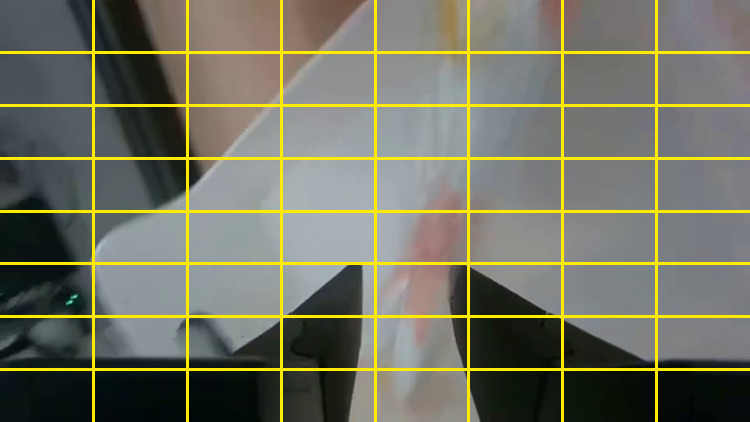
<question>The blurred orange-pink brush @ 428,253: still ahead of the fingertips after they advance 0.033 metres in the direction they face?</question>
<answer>Yes</answer>
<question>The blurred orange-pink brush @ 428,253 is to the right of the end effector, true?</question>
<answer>Yes</answer>
